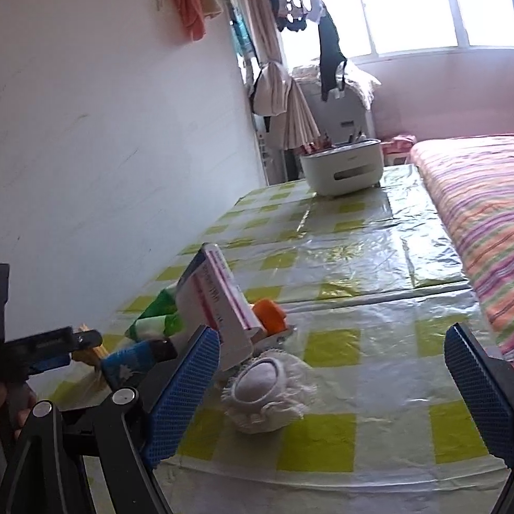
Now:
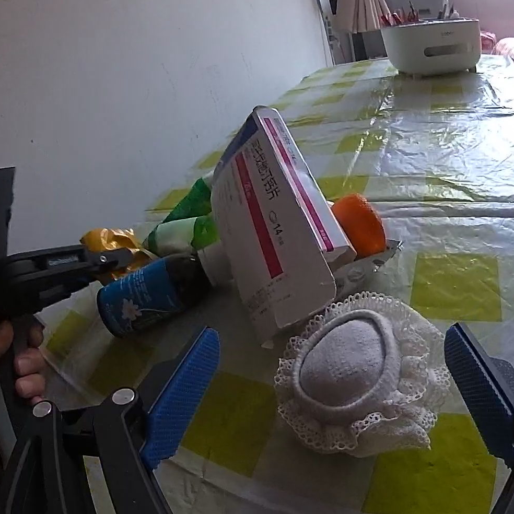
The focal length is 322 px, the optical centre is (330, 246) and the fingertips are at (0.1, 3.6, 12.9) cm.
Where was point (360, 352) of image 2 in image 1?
[264, 375]
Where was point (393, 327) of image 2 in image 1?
[282, 364]
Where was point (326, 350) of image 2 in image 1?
[247, 376]
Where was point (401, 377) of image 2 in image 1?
[287, 387]
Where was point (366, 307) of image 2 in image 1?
[268, 356]
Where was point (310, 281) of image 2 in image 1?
[238, 346]
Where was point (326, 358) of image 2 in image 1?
[247, 379]
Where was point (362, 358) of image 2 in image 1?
[265, 377]
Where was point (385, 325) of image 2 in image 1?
[278, 363]
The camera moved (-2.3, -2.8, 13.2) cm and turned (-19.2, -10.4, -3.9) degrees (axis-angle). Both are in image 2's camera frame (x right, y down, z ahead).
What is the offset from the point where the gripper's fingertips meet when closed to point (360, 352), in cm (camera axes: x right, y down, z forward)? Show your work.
In image 1: (264, 375)
Lens distortion: too large to triangulate
Depth by eye: about 12.4 cm
Right of the camera: about 1.2 cm
Down from the camera: about 4.3 cm
Offset = (right, down, depth) - fingertips = (1.2, 4.3, 12.4) - (0.1, 3.6, 12.9) = (1.1, 0.7, -0.5) cm
Between the fingers? yes
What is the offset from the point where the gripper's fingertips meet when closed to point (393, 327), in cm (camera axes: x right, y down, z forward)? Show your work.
In image 1: (282, 364)
Lens distortion: too large to triangulate
Depth by eye: about 13.4 cm
Right of the camera: about 2.7 cm
Down from the camera: about 3.5 cm
Offset = (right, down, depth) - fingertips = (2.7, 3.5, 13.4) - (0.1, 3.6, 12.9) = (2.6, -0.1, 0.5) cm
Between the fingers? maybe
